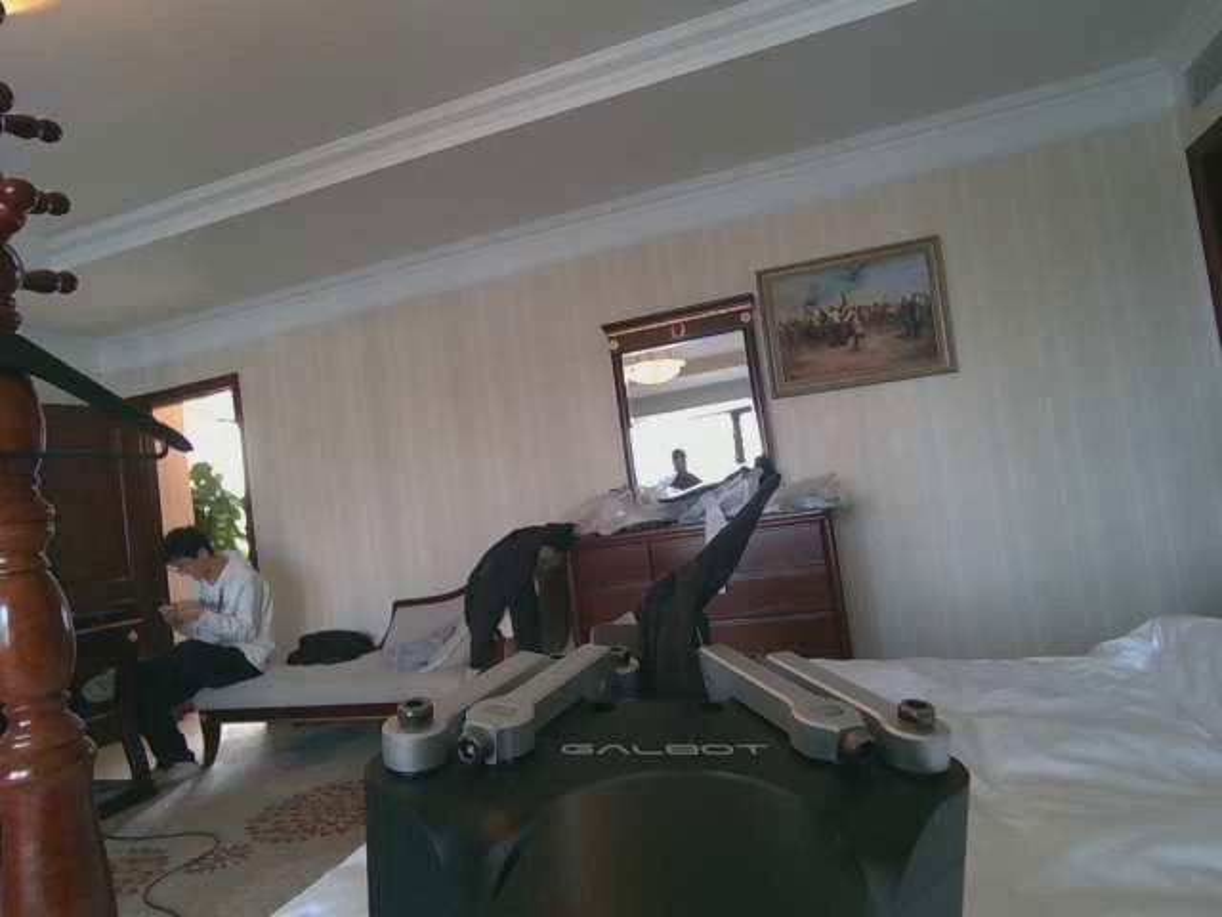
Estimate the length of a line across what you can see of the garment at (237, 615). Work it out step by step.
Actual size ~ 37.8 cm
Endpoints: (224, 644), (257, 573)
Size in pixels = sqrt((257 - 224)**2 + (644 - 573)**2) = 78 px
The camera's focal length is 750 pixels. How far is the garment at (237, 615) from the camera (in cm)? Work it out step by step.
Depth = focal length * actual size / size in pixels = 750 * 37.8 / 78 = 363.5 cm
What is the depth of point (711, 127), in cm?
313.3
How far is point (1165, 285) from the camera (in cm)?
305.6
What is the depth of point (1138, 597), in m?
3.067
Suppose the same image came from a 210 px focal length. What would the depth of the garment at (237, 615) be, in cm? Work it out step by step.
Depth = focal length * actual size / size in pixels = 210 * 37.8 / 78 = 101.8 cm
